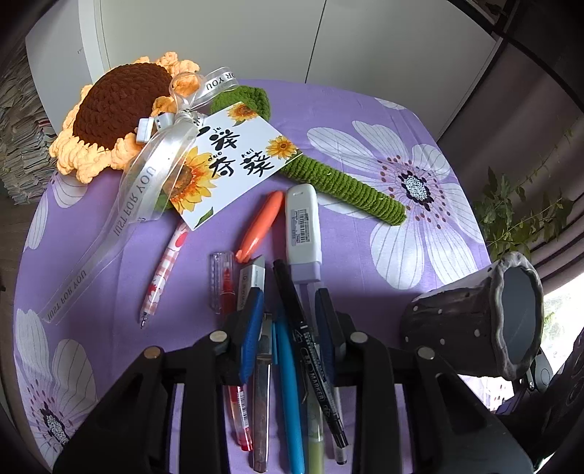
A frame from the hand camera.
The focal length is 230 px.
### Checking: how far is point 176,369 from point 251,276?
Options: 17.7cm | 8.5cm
8.5cm

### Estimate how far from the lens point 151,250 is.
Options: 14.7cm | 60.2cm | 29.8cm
14.7cm

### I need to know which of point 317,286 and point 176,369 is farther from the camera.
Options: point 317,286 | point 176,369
point 317,286

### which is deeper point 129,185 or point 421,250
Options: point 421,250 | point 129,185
point 421,250

